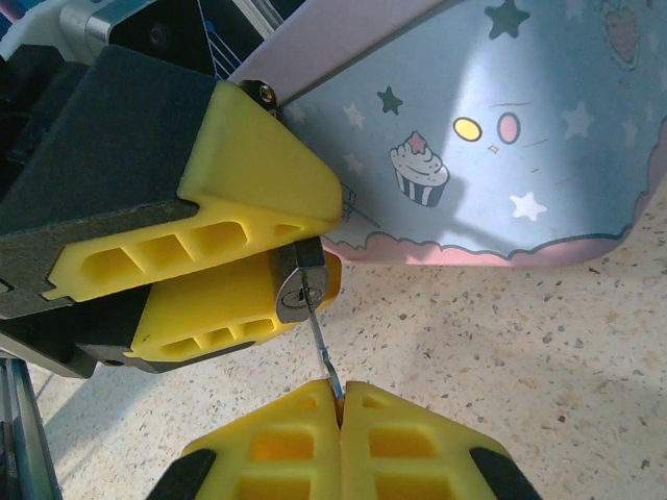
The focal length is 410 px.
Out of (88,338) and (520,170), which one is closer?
(520,170)

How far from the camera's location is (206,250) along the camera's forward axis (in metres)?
0.087

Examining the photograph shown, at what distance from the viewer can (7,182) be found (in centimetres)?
8.3

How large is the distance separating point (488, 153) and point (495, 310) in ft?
0.305

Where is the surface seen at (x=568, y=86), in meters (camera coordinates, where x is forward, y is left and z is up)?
(0.073, -0.042, 0.030)

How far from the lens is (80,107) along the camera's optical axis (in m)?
0.084

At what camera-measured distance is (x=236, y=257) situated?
0.091m

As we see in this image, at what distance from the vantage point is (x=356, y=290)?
21.7 centimetres

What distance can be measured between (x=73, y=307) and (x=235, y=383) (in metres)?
0.132

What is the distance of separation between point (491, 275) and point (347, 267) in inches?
3.38

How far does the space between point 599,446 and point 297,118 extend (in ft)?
0.417

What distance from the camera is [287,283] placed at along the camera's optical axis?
0.098 m

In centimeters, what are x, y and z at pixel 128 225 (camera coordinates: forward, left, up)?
(7.4, 3.7, 0.5)

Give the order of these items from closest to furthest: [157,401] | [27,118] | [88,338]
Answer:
[27,118] → [88,338] → [157,401]

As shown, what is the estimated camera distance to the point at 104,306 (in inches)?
4.77

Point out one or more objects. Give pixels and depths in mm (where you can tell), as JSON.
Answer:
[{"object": "thin grey key", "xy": [321, 349]}, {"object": "padlock", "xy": [305, 290], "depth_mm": 101}]

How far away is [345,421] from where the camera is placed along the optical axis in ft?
0.239

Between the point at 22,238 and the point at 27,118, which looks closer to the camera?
the point at 22,238
